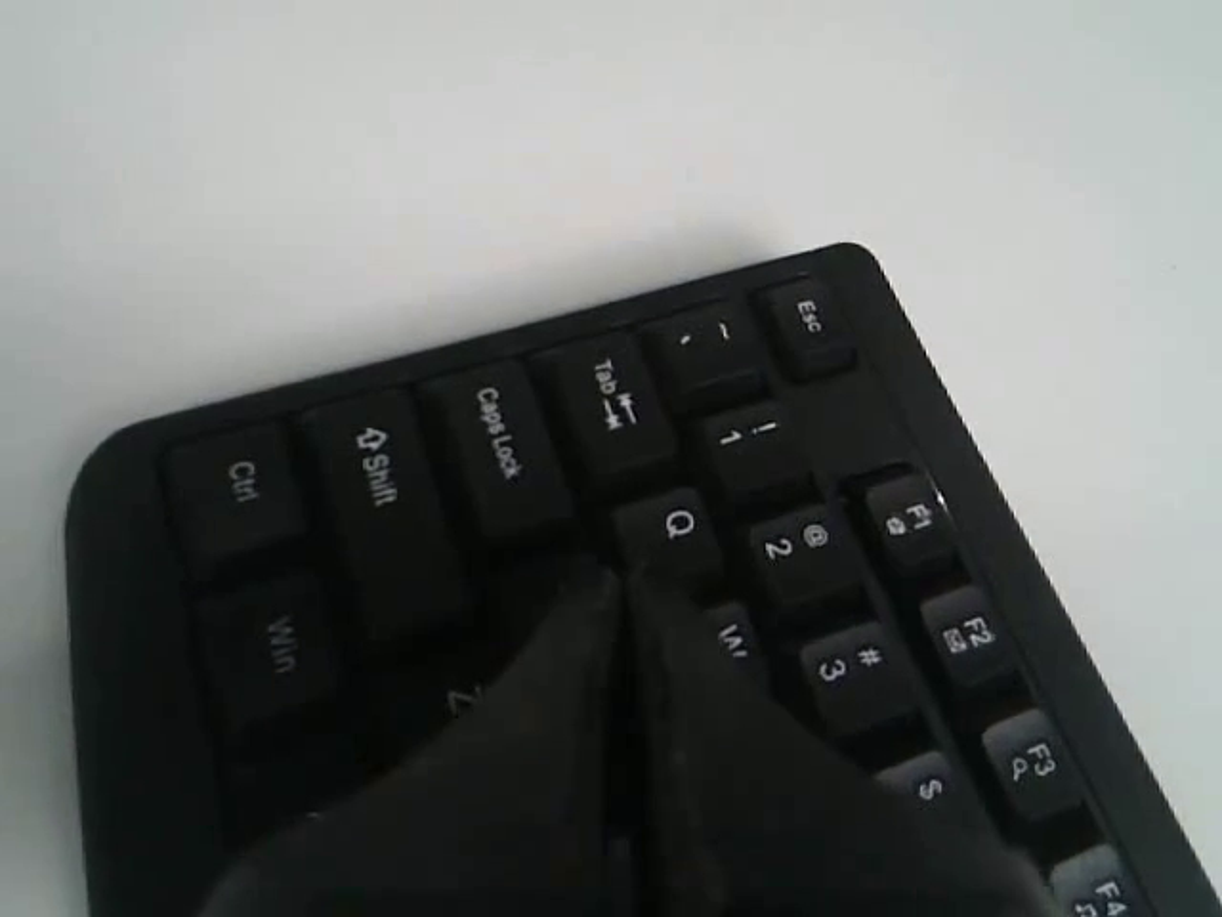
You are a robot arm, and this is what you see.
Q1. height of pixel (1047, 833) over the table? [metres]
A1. 0.019m

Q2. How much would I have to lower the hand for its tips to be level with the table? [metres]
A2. 0.030m

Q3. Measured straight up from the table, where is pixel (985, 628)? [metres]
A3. 0.019m

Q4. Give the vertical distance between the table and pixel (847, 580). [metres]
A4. 0.018m

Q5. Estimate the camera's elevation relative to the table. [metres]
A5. 0.152m

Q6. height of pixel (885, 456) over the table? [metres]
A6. 0.016m

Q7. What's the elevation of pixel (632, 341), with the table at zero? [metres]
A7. 0.017m

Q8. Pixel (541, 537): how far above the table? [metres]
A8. 0.017m

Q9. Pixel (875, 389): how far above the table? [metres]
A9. 0.016m

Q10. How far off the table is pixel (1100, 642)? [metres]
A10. 0.000m

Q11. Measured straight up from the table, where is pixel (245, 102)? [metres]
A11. 0.000m

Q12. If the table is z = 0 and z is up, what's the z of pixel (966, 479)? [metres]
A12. 0.017m

